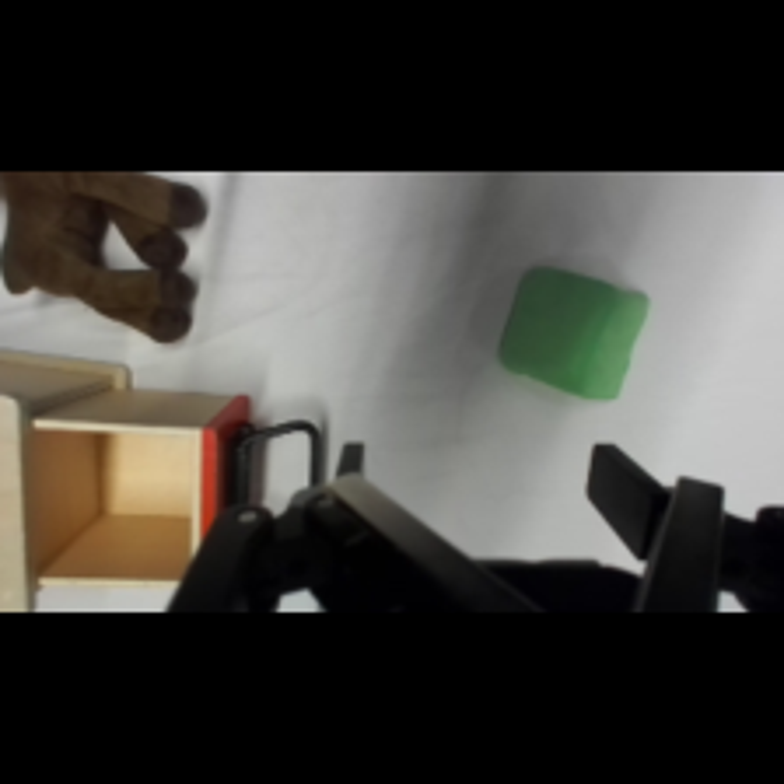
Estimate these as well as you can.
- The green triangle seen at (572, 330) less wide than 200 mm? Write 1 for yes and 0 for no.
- 1
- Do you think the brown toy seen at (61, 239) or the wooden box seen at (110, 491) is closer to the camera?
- It's the brown toy.
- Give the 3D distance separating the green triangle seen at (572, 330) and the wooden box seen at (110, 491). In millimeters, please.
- I get 387 mm.
